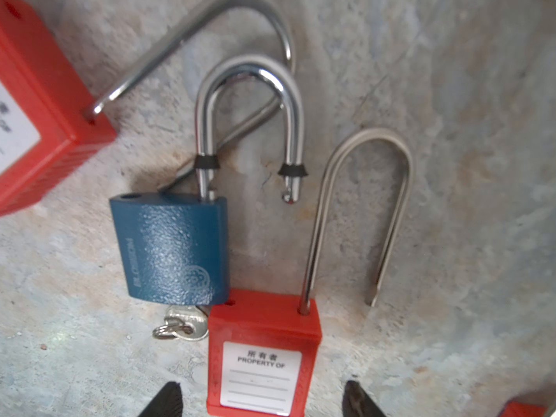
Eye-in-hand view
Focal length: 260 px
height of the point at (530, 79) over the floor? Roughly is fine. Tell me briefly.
Its height is 0cm.
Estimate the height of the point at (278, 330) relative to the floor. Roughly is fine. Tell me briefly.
Its height is 2cm.
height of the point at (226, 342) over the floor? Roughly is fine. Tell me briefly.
It's 2cm up.
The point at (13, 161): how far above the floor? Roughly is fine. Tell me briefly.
It's 2cm up.
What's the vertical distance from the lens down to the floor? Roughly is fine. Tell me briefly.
It's 9cm up.
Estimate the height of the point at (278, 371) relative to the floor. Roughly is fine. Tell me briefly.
It's 2cm up.
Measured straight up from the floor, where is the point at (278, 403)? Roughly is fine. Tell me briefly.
Its height is 2cm.
